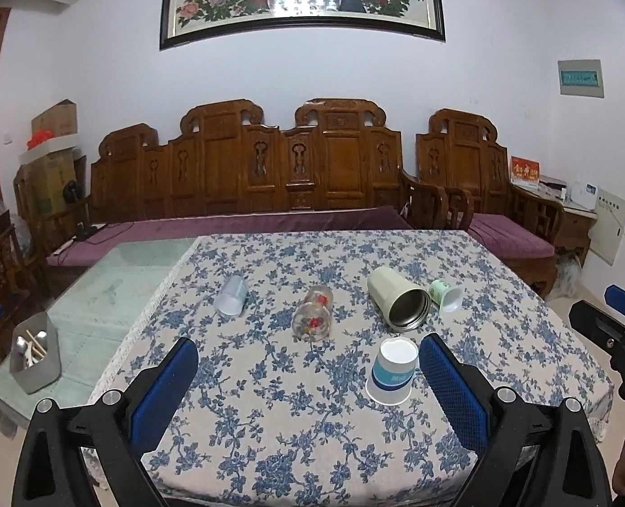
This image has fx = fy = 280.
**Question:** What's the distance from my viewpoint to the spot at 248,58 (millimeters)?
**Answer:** 1305 millimeters

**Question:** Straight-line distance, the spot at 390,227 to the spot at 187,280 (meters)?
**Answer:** 0.95 meters

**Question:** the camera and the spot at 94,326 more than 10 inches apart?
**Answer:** yes

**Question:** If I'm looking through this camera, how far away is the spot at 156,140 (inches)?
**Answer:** 58 inches

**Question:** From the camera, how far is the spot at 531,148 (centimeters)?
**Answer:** 143 centimeters

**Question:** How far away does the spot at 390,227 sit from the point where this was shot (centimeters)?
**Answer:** 127 centimeters

